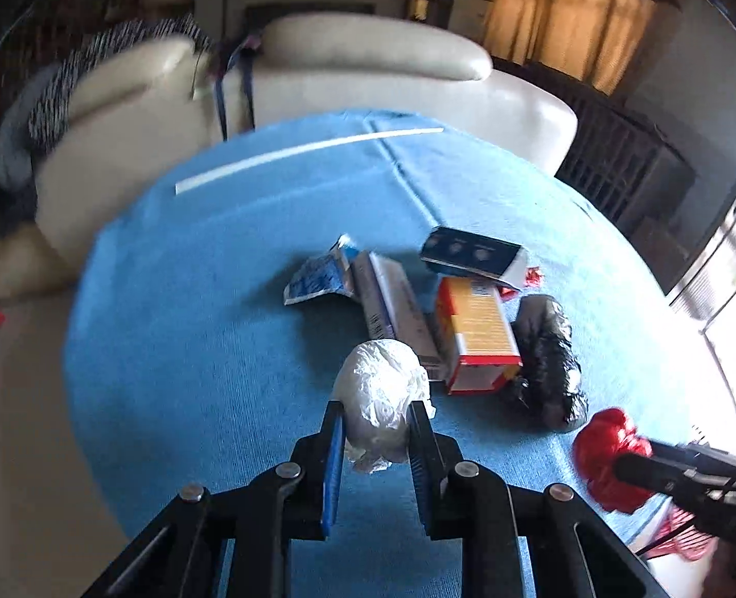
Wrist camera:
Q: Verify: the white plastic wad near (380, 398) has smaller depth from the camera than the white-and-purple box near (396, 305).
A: yes
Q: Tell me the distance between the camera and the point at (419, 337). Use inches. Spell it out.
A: nine inches
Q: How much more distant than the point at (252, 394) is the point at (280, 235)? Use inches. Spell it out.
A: five inches
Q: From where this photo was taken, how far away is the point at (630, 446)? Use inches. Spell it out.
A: five inches
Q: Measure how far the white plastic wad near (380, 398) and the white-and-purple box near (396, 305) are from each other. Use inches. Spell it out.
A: five inches
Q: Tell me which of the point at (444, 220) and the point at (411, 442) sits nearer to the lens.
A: the point at (411, 442)
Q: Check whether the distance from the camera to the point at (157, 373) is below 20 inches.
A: yes
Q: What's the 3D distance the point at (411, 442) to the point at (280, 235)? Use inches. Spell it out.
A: eleven inches
